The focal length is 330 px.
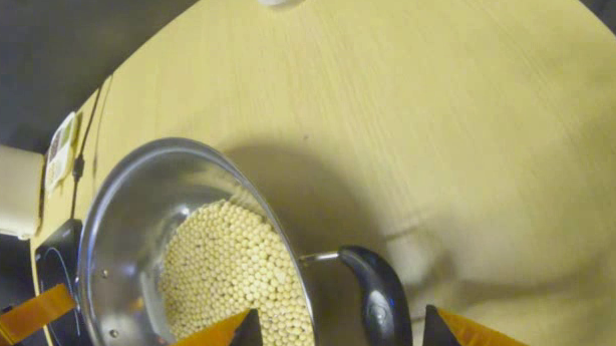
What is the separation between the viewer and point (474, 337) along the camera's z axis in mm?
98

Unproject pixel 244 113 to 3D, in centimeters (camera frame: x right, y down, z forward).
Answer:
(-6.4, -6.7, 31.1)

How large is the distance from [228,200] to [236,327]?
0.564 feet

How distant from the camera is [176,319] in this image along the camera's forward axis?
28.7 centimetres

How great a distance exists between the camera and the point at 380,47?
258 millimetres

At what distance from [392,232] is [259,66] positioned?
23.2 centimetres

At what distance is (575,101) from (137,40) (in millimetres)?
630

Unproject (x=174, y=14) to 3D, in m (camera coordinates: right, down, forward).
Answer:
(-0.235, -0.307, 0.456)

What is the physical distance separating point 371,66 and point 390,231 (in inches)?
6.12

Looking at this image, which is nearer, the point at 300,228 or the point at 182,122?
the point at 300,228

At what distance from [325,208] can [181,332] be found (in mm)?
218

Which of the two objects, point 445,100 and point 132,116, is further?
point 132,116

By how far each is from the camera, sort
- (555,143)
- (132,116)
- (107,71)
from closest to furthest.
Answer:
(555,143)
(132,116)
(107,71)

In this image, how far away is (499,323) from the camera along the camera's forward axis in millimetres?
162

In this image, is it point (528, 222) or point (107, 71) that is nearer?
point (528, 222)

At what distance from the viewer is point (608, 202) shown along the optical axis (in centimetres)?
14.4

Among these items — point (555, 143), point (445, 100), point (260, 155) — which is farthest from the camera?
point (260, 155)

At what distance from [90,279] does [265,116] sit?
0.871 feet

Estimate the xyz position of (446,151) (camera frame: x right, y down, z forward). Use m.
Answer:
(0.097, -0.018, 0.210)

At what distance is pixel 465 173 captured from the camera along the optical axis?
0.201 metres

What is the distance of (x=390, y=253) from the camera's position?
211 mm

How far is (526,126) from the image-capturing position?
18.6cm

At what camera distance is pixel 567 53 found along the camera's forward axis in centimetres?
17.6
